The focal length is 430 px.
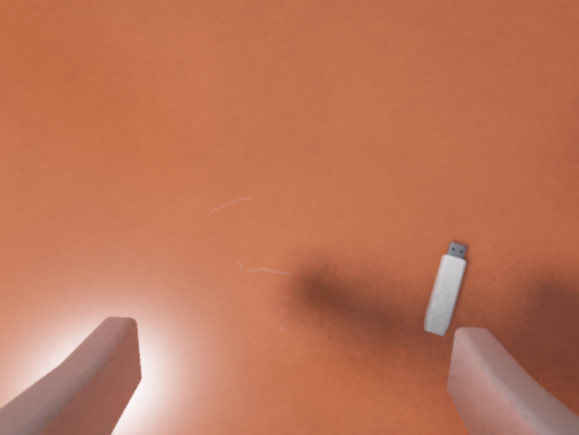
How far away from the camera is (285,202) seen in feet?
0.72

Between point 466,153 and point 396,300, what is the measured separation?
3.23 inches

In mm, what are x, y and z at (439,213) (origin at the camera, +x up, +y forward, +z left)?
(2, 213, -74)

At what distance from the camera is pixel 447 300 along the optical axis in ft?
0.65

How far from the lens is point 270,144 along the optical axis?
0.23m

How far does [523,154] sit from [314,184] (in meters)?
0.10

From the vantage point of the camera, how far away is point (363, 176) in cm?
21.9

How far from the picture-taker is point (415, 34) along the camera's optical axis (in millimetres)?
230

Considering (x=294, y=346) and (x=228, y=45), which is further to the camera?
(x=228, y=45)

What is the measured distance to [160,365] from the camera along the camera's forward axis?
20.9 centimetres

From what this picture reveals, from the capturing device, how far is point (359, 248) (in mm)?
212

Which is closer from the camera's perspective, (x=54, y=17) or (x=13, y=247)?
(x=13, y=247)

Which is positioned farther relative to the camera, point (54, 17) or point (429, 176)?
point (54, 17)

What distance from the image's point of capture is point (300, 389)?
20.3 cm

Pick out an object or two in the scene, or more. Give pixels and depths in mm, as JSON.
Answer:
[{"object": "plug", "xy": [446, 289], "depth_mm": 199}]

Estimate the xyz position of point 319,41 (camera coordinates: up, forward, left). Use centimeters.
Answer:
(9.5, 23.3, -1.6)

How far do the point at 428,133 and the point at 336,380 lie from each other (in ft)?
0.43

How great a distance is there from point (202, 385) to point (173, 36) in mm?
186
